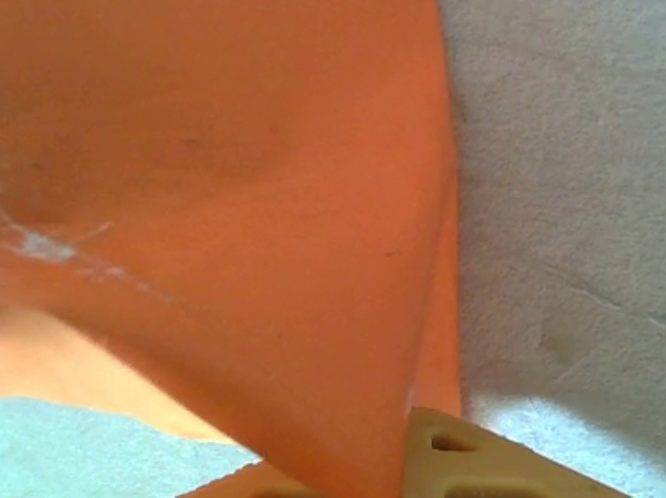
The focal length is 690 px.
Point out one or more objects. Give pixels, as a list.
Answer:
- paper (161, 96)

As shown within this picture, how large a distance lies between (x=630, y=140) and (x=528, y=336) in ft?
0.11

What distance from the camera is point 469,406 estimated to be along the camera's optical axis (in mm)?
109

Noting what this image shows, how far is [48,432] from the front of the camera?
0.630 ft

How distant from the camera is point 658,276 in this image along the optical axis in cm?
8.5

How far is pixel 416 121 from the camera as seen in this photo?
9.4 centimetres

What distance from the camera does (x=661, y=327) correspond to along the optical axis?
8.6 centimetres

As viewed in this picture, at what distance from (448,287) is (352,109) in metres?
0.03

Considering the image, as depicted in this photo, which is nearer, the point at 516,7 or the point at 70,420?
the point at 516,7

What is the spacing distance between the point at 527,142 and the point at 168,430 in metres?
0.11

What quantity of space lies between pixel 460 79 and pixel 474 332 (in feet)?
0.12

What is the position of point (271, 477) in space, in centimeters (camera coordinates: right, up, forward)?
(-0.6, -2.4, 7.6)

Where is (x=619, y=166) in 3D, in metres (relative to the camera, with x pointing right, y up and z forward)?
(0.036, 0.010, 0.083)

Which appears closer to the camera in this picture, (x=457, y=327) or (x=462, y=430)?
(x=462, y=430)

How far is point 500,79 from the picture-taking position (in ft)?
0.29

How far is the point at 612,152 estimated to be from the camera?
83mm

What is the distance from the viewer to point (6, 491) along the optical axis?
0.715 ft

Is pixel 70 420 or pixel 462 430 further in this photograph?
pixel 70 420
